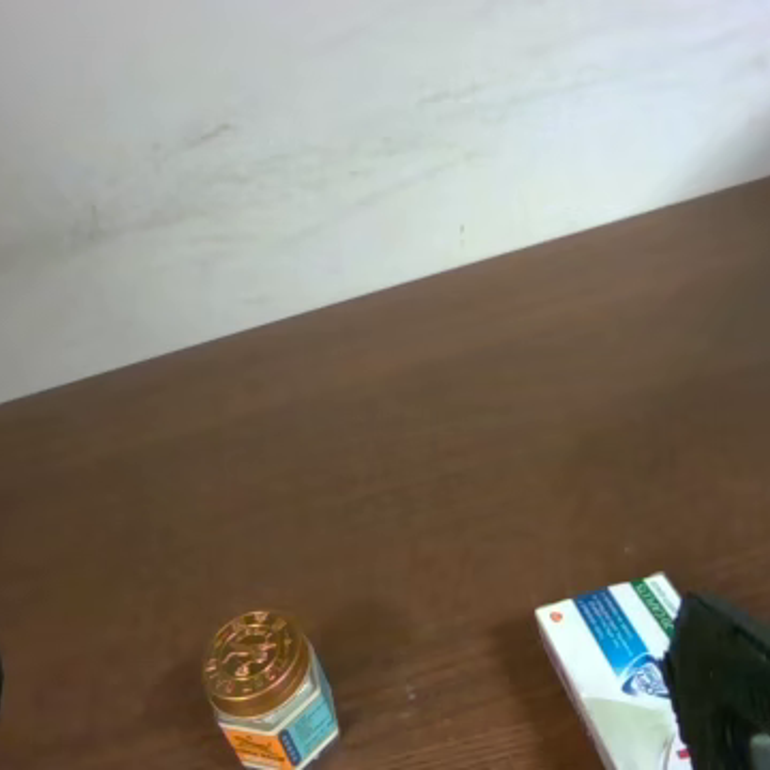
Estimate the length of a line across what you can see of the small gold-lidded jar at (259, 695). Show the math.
True span ≈ 3.9 cm
Edge pixels: (217, 714), (321, 670)
Span in the image = sqrt((321 - 217)^2 + (714 - 670)^2) = 113 px
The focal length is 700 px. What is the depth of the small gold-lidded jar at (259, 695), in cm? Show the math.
Depth = focal length * true span / span in the image = 700 * 3.9 / 113 = 24.2 cm
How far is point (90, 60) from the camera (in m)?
0.52
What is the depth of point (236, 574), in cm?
36.1
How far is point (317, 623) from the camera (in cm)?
31.9
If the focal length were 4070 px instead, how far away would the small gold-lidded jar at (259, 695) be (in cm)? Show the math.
Depth = focal length * true span / span in the image = 4070 * 3.9 / 113 = 140.5 cm
